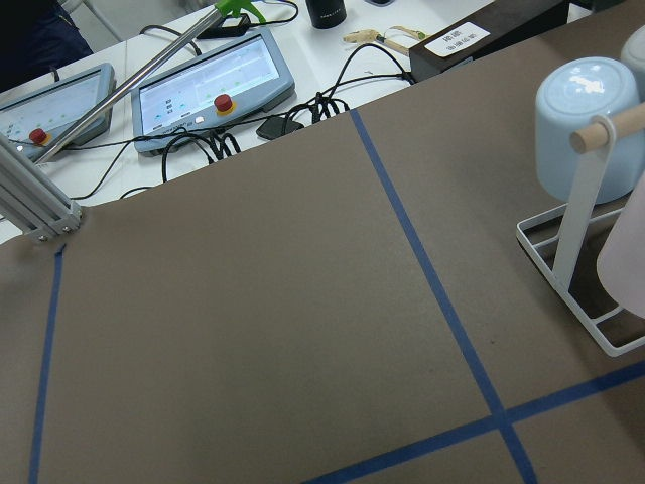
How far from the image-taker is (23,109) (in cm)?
99.5

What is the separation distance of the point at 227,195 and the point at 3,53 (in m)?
1.110

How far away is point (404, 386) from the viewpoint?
1.229ft

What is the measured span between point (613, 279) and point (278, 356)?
0.879 ft

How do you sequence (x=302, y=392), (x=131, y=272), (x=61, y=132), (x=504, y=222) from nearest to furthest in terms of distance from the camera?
(x=302, y=392) < (x=504, y=222) < (x=131, y=272) < (x=61, y=132)

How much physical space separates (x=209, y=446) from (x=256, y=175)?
0.306m

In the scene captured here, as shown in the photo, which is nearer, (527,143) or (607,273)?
(607,273)

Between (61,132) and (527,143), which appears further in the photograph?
(61,132)

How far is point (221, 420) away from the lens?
399 millimetres

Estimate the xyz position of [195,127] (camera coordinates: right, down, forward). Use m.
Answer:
(-0.216, -0.189, 0.781)

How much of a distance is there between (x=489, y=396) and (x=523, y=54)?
42.2cm

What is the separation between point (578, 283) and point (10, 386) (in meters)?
0.553

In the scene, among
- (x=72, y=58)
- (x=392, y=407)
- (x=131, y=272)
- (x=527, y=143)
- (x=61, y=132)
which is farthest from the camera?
(x=72, y=58)

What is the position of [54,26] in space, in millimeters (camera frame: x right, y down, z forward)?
(-753, -599, 1300)

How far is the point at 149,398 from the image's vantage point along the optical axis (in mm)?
429

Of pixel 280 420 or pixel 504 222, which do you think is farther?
pixel 504 222

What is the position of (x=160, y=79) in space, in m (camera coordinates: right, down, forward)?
(-0.318, -0.315, 0.910)

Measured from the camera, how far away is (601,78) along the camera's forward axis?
29.5 centimetres

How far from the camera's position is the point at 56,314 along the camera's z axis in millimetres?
519

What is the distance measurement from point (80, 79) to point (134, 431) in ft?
2.811

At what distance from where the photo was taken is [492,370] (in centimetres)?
36.4

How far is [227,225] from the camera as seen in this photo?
531 mm

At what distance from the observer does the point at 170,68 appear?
97.6cm
